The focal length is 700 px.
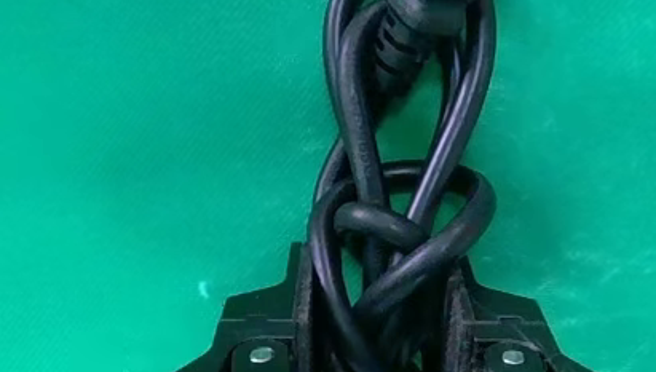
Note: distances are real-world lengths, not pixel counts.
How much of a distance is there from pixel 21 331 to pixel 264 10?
0.359 ft

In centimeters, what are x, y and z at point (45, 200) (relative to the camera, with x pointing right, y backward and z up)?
(-7.5, -18.5, -0.4)

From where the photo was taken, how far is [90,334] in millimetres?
190

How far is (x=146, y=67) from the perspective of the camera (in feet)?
0.586

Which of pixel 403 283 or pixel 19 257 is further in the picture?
pixel 19 257

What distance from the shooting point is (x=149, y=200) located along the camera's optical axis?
18.3 cm

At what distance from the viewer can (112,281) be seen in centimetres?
18.7

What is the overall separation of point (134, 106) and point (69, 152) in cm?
2.2

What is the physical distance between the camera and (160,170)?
7.16 inches

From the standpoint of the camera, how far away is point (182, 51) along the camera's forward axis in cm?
17.7

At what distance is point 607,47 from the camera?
0.556 ft

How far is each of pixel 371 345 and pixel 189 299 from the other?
0.209 ft

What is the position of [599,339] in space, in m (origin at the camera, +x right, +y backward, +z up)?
(0.072, -0.179, -0.041)

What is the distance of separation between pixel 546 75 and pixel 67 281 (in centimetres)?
13.5

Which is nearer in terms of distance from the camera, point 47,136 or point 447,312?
point 447,312

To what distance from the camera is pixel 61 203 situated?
0.607 feet
